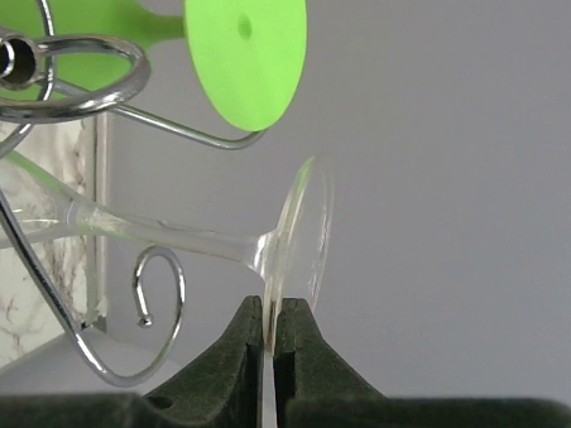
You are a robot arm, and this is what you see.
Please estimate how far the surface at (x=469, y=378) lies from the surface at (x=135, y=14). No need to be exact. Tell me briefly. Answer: The real-world distance between the surface at (x=469, y=378) and the surface at (x=135, y=14) is approximately 45 centimetres.
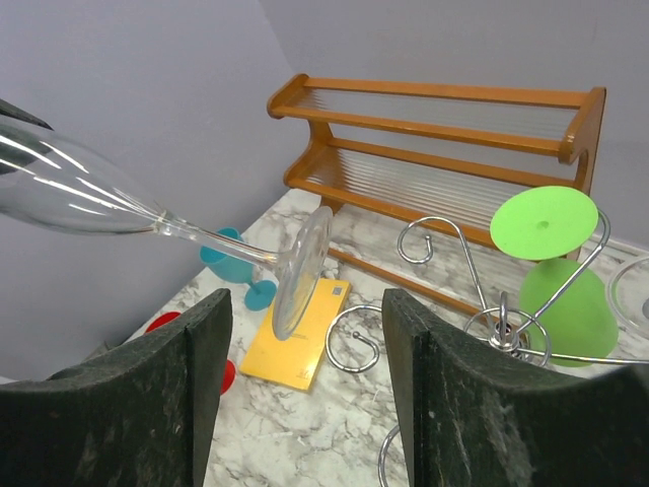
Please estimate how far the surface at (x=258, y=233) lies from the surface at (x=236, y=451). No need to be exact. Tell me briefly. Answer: The real-world distance between the surface at (x=258, y=233) and the surface at (x=236, y=451) is approximately 49 centimetres.
